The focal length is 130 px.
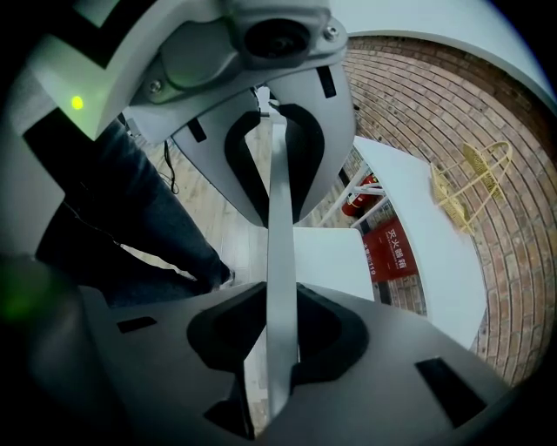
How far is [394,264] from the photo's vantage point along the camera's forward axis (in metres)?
0.576

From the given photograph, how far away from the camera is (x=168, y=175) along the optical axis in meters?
1.047

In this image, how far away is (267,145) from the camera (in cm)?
144.9

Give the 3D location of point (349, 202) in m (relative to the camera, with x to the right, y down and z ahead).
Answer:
(0.586, -0.156, 1.024)

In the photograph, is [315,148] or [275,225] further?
[275,225]

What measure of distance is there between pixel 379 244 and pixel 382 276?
0.656 feet

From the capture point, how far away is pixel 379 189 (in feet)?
1.944

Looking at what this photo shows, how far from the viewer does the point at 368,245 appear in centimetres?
77.5

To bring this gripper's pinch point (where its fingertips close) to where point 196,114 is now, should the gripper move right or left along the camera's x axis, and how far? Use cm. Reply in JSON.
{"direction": "left", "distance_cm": 2.9}

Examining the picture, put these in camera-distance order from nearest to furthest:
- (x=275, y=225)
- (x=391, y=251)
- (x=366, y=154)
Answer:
(x=275, y=225) → (x=366, y=154) → (x=391, y=251)

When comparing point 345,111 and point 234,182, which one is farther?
point 234,182

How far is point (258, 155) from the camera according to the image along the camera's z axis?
4.412 feet

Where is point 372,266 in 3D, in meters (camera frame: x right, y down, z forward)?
(0.606, 0.297, 0.727)

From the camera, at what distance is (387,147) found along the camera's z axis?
401 mm

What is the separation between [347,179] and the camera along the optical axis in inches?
47.57

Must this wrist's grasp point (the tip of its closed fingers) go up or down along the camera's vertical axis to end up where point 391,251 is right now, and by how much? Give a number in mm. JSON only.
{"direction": "down", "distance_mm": 117}

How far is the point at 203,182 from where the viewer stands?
1.069 m

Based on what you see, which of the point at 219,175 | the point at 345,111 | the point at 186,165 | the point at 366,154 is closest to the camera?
the point at 345,111

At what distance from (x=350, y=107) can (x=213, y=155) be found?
0.231 ft

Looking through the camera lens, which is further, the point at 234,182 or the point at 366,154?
the point at 366,154

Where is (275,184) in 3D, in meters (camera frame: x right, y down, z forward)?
(-0.003, -0.031, 0.108)

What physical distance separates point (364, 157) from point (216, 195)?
103.9 cm

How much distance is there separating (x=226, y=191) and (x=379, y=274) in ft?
3.123

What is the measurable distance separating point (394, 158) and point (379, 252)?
56.3 centimetres

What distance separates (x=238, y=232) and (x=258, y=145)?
1098mm

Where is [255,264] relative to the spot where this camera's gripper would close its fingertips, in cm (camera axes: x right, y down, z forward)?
(-15.0, 23.2, 73.4)

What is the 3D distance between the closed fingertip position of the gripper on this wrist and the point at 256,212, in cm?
6.1
